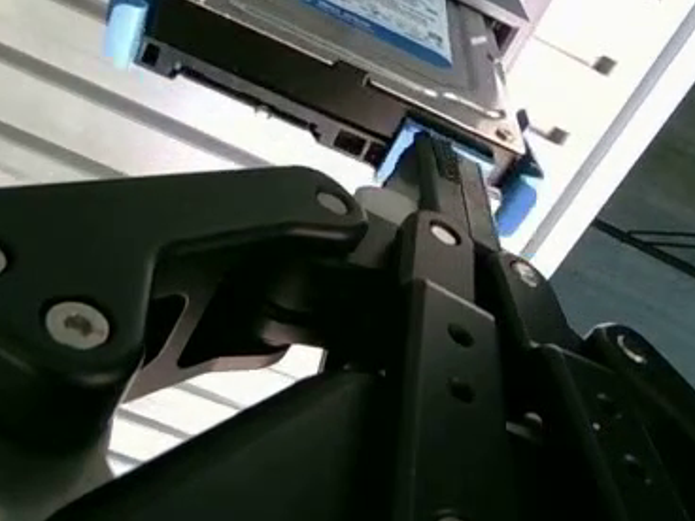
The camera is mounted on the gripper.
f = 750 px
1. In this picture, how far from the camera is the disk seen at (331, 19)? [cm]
20.2 cm
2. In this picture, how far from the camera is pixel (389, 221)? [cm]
12.8 cm
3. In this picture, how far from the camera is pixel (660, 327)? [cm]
143.1 cm
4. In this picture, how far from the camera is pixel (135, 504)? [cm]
6.4 cm
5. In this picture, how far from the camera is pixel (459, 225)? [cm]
12.7 cm
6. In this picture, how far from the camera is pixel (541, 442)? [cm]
9.2 cm
